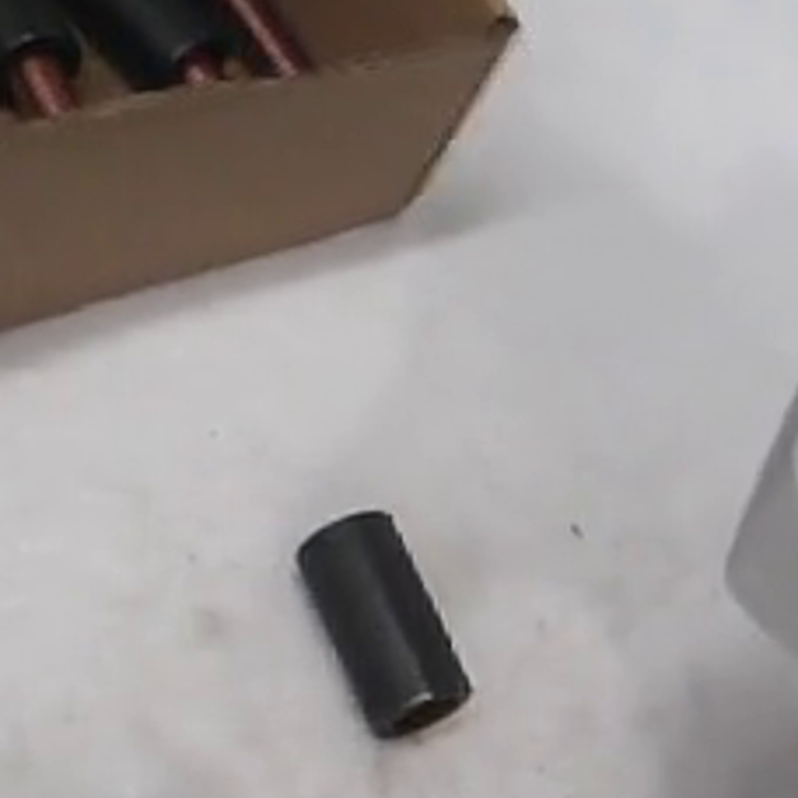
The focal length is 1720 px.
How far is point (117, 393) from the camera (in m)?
0.297
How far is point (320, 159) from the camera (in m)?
0.307
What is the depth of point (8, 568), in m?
0.270
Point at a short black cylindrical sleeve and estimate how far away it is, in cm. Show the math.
Pixel: (386, 631)
Edges: (336, 524), (427, 724)
Size in the image = sqrt((427 - 336)^2 + (724 - 524)^2) = 220 px
Real size ≈ 3.7 cm
Distance = focal length * real size / size in the image = 1720 * 3.7 / 220 = 28.9 cm
